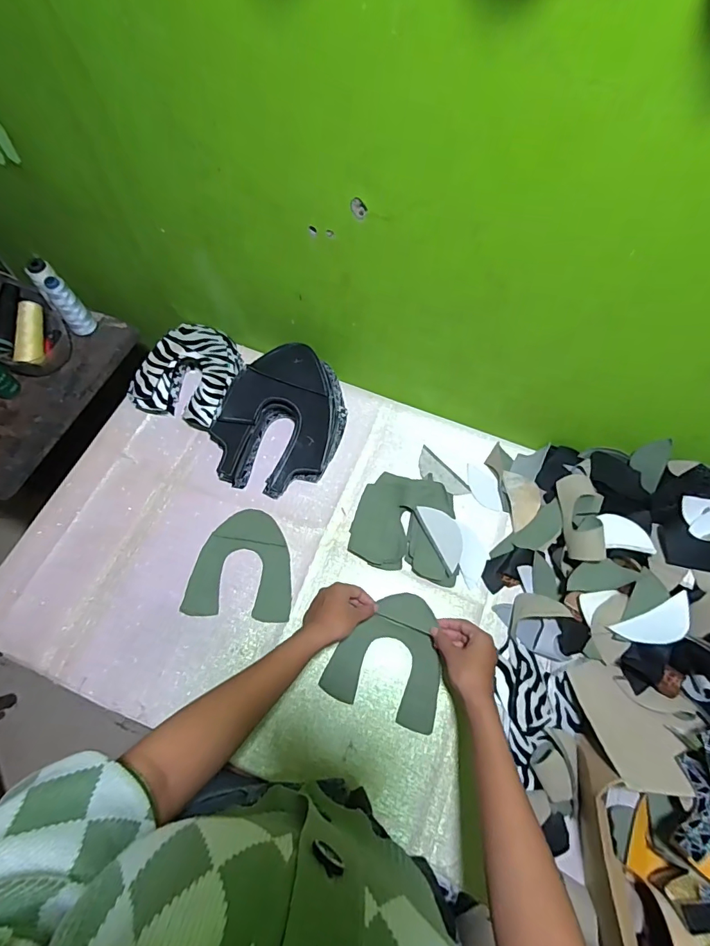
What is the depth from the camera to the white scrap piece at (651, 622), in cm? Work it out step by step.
Opposite edges: (611, 632), (687, 594)
Real span across the view ≈ 10.7 cm
Span in the image = √((687 - 611)² + (632 - 594)²) = 85 px
Focal length ≈ 450 px
Distance from the camera = focal length × real span / span in the image = 450 × 10.7 / 85 = 56.6 cm
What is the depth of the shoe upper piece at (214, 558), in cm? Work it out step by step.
Opposite edges: (256, 509), (256, 620)
Real span across the view ≈ 16.8 cm
Span in the image = 620 - 509 = 111 px
Distance from the camera = focal length × real span / span in the image = 450 × 16.8 / 111 = 68.1 cm
